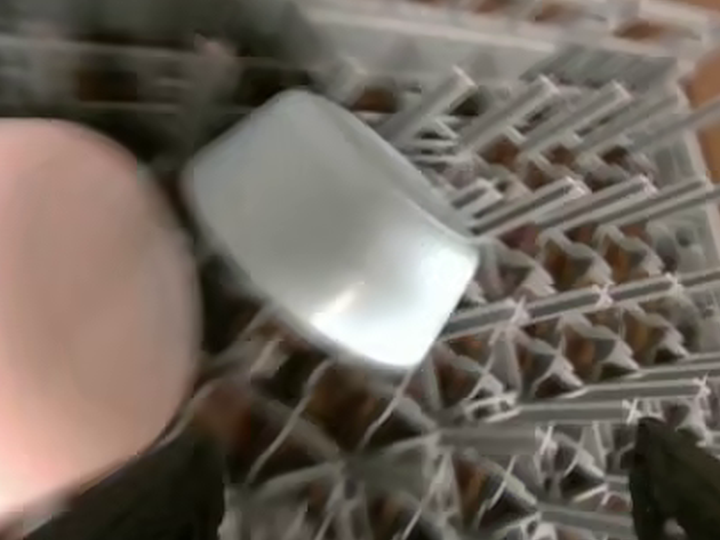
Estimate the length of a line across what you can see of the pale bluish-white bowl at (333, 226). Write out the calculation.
True size: about 10.6 cm
Opposite edges: (226, 134), (440, 324)
Size in pixels = sqrt((440 - 226)^2 + (324 - 134)^2) = 286 px
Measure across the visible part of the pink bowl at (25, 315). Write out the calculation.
True size: about 10.0 cm
Opposite edges: (25, 121), (25, 508)
Size in pixels = 508 - 121 = 387 px
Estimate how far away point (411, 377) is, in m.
0.296
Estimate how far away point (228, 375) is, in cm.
25.7
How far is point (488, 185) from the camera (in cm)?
32.8
